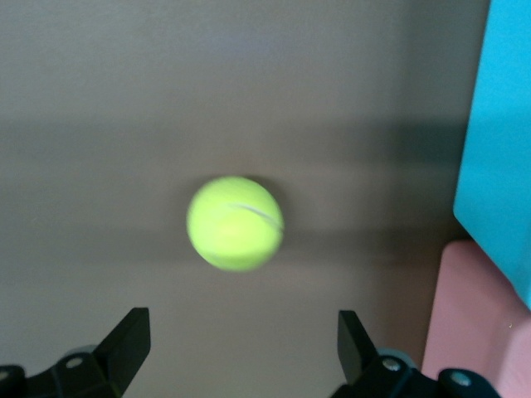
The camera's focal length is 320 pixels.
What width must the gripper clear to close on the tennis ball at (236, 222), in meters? 0.074 m
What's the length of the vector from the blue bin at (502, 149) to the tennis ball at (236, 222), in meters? 0.170 m
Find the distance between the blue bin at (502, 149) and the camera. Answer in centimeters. 19.1 cm
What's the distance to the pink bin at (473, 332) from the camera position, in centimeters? 22.3 cm
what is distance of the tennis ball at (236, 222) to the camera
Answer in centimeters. 21.7 cm
